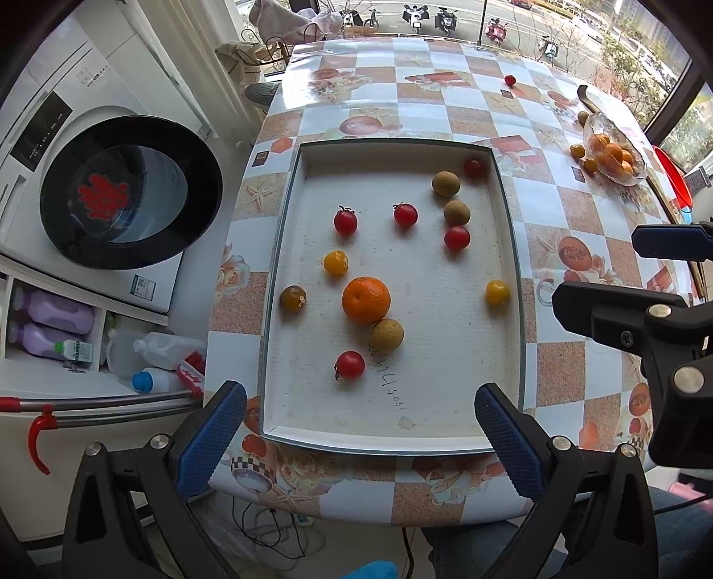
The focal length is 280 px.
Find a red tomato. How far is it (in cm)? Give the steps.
Position in the image: (350, 364)
Edges: (334, 365), (365, 364)
Span in the image = √((365 - 334)² + (365 - 364)²) = 31 px
Actual span ≈ 2.4 cm
Depth = focal length × actual span / span in the image = 280 × 2.4 / 31 = 21.7 cm
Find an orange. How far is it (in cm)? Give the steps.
Position in the image: (365, 298)
Edges: (342, 300), (390, 300)
Span in the image = 390 - 342 = 48 px
Actual span ≈ 3.8 cm
Depth = focal length × actual span / span in the image = 280 × 3.8 / 48 = 22.2 cm
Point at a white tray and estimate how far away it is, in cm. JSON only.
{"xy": [456, 346], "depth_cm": 22.6}
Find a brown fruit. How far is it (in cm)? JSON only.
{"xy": [446, 184], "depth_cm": 24.1}
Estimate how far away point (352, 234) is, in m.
0.259
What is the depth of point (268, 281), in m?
0.223
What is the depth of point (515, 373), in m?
0.198
